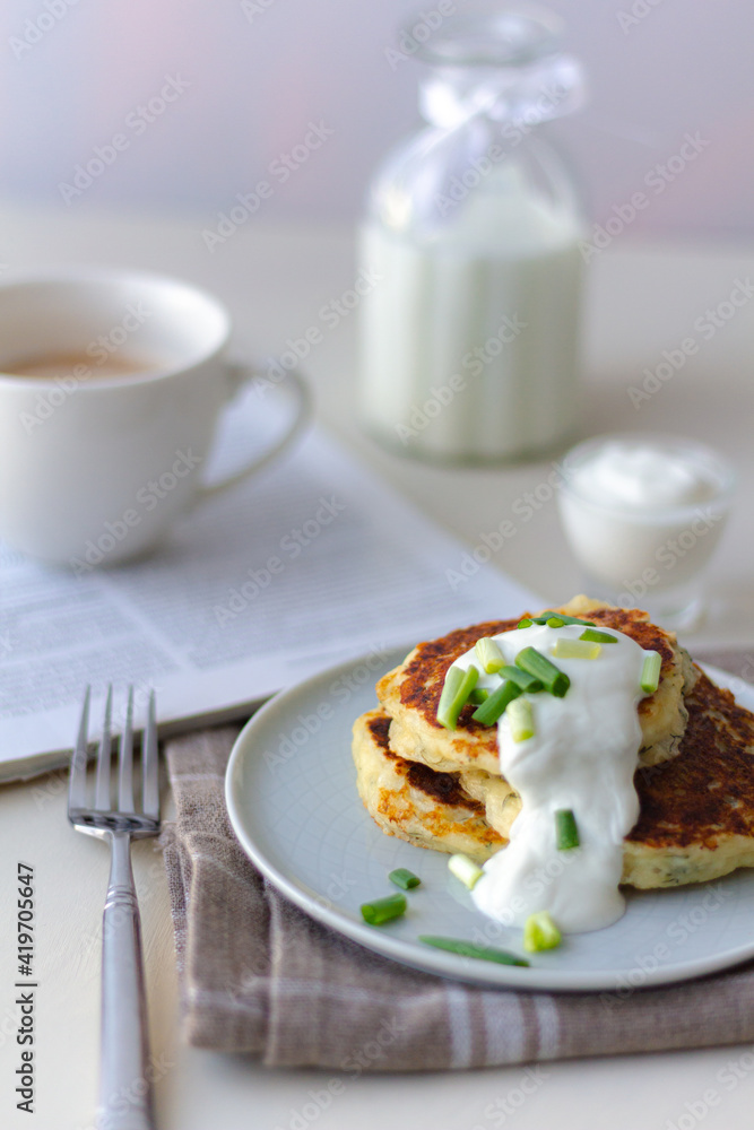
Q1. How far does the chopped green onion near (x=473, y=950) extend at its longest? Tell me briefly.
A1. That's around 0.026 meters.

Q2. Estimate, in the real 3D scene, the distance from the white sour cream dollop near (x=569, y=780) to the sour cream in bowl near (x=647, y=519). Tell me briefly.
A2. About 0.167 meters, straight-line.

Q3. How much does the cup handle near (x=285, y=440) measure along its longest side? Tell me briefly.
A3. Best guess, 0.058 meters.

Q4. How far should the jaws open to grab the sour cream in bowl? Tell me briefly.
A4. I'd put it at 0.056 meters.

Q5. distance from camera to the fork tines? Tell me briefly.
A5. It's 0.496 meters away.

